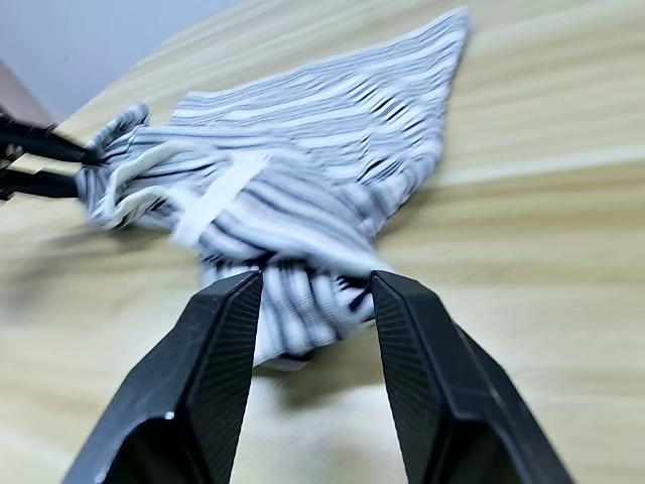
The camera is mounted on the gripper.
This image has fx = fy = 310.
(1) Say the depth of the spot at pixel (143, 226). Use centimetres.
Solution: ~24.1 cm
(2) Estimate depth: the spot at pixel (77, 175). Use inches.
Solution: ~10.2 in
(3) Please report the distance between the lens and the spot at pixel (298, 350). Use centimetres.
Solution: ~11.6 cm
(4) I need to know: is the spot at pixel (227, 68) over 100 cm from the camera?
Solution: no
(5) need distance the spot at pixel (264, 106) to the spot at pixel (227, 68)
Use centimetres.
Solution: ~22.1 cm
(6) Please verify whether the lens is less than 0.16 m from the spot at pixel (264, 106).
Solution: no
